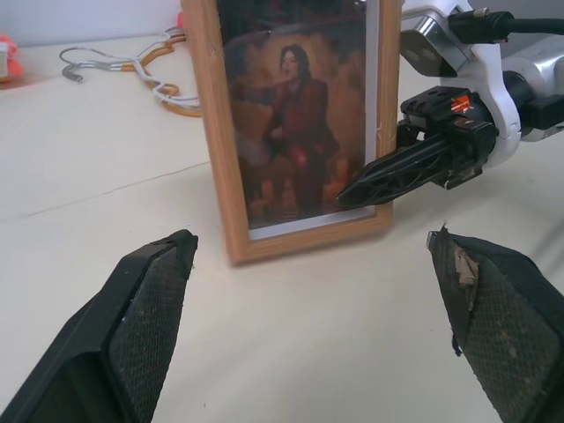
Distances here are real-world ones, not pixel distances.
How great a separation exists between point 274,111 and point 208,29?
0.168 feet

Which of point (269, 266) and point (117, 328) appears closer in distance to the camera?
point (117, 328)

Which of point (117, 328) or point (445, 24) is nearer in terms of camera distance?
point (117, 328)

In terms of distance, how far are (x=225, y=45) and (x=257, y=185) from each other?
0.245ft

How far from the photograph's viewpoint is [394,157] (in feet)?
0.671

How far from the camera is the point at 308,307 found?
0.638ft

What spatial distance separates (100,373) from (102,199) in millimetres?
223

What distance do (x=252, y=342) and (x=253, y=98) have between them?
0.411 feet

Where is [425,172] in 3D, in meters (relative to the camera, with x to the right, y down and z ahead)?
(0.085, -0.024, 0.205)

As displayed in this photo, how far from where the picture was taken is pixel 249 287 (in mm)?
201

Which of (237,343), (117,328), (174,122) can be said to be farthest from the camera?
(174,122)

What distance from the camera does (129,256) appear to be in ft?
0.257

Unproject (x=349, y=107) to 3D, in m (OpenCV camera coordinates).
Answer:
(0.039, -0.060, 0.197)

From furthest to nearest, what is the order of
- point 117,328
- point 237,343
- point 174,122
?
point 174,122
point 237,343
point 117,328

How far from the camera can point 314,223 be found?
21.7 cm

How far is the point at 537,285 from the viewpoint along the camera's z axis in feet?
0.215

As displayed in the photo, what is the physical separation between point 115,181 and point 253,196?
0.437ft

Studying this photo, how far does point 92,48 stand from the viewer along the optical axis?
49.7cm

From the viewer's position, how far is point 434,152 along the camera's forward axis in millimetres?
203

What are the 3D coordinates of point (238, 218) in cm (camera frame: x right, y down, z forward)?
(-2.5, 0.3, 19.9)

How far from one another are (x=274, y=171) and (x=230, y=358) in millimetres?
102

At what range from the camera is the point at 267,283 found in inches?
8.06

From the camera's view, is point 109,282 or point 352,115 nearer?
point 109,282
